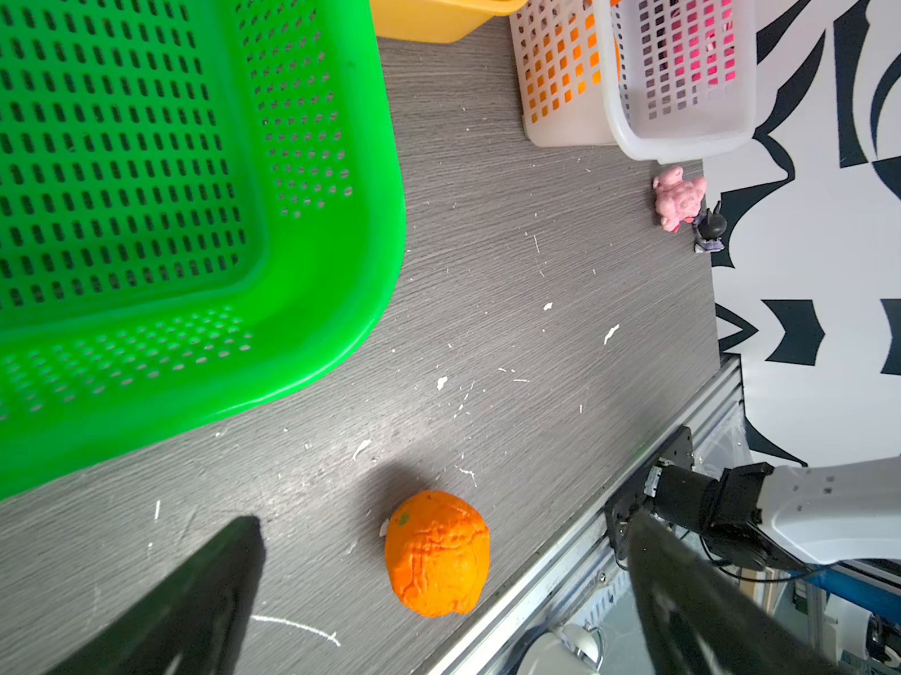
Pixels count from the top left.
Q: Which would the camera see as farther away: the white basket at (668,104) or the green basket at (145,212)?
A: white basket
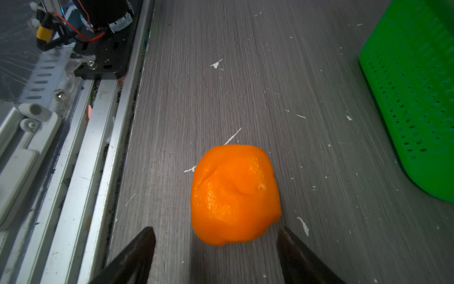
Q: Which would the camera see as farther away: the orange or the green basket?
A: green basket
